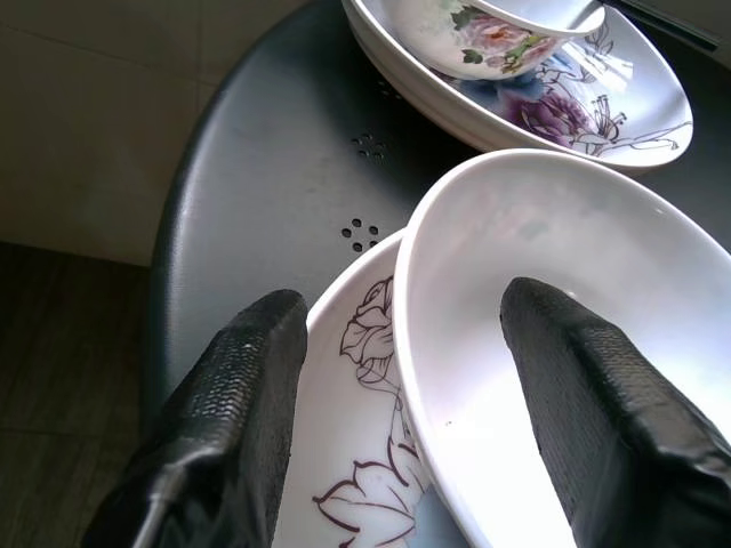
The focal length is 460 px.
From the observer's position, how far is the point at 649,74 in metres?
0.268

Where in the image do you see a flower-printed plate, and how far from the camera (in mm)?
(355, 481), 119 mm

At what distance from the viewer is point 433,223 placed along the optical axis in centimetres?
12.7

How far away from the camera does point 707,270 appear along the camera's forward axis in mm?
155

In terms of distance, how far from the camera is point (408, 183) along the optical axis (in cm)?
19.4

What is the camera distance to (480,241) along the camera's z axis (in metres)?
0.153

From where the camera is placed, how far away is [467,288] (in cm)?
15.6

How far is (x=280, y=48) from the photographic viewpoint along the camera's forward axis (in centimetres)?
21.4

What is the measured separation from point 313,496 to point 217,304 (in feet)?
0.202

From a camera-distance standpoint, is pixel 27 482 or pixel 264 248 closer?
pixel 264 248

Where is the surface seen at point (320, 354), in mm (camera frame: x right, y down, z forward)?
(-13, 24, 129)

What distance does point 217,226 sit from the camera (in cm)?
15.6

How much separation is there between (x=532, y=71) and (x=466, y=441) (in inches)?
8.86

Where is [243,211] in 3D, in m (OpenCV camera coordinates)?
(-0.043, -0.020, 0.163)

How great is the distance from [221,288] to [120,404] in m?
0.697

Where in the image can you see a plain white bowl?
(468, 308)

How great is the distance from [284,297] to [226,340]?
0.029m

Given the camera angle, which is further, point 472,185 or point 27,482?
point 27,482
